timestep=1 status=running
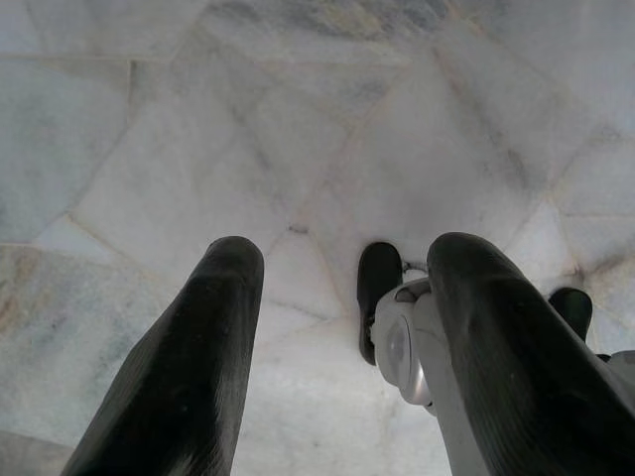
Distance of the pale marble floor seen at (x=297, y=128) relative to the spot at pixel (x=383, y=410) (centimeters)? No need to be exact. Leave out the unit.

47

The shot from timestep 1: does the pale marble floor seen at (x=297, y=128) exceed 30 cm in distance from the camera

Yes

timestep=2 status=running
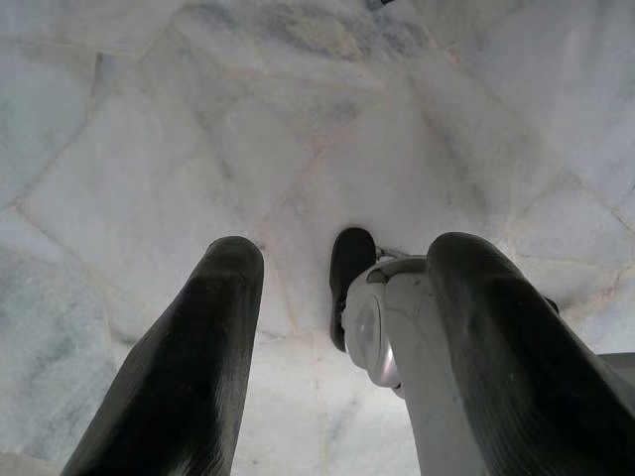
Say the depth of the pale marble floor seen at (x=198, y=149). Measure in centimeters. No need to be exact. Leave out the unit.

63

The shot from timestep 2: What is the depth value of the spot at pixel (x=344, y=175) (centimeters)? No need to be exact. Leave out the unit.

63

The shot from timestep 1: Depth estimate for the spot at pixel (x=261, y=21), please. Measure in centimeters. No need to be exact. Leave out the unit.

65

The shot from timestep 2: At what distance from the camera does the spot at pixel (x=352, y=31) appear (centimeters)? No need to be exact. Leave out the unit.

63

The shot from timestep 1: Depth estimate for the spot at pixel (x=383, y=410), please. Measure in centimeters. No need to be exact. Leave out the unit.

65

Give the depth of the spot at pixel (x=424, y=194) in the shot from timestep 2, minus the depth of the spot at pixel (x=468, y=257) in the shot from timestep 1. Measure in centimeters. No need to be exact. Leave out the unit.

55

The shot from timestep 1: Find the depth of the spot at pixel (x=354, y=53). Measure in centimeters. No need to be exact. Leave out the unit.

64

